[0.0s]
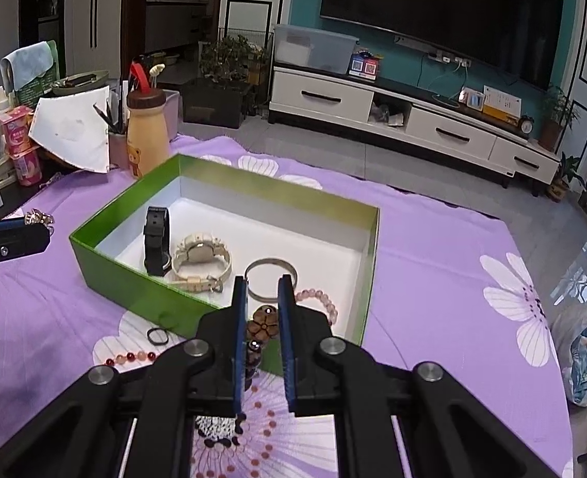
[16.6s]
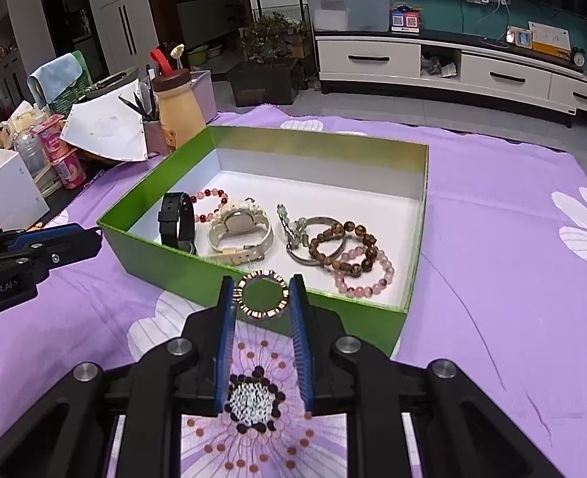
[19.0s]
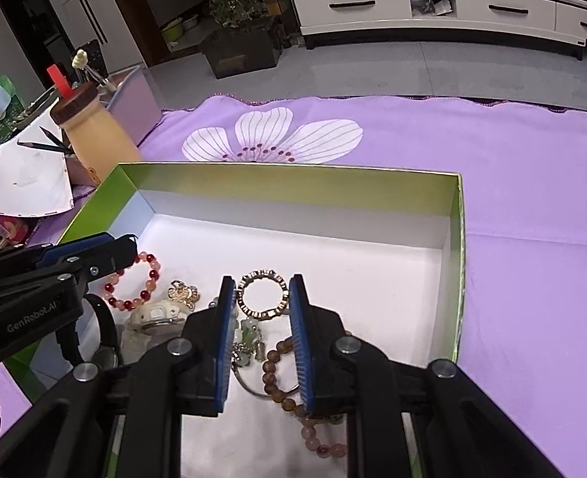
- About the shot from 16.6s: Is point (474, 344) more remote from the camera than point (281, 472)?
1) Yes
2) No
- 1
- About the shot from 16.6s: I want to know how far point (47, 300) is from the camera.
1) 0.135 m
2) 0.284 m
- 2
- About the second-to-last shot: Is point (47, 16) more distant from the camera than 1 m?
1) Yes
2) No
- 1
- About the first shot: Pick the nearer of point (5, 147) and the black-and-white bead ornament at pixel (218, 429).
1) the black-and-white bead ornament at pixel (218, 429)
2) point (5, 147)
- 1
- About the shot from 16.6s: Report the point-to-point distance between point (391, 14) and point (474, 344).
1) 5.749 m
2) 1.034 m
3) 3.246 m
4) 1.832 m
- 4
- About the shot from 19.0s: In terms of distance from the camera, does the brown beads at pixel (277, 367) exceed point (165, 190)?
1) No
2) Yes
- 1
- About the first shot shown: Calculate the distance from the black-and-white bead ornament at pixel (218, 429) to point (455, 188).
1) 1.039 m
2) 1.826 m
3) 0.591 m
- 2
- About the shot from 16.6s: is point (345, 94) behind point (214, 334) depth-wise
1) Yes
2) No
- 1
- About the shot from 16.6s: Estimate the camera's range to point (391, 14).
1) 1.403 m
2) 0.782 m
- 1
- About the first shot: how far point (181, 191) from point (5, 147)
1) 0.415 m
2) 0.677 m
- 1
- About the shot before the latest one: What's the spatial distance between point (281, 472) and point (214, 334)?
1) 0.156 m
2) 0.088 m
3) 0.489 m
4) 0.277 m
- 1
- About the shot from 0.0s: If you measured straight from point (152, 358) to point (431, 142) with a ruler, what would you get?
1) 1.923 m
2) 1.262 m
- 1
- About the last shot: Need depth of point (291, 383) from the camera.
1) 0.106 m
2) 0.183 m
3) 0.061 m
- 2
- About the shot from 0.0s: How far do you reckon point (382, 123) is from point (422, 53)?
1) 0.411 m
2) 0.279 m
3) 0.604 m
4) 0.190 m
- 3
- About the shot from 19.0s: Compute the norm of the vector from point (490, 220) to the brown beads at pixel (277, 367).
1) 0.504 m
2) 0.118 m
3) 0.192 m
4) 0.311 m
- 3
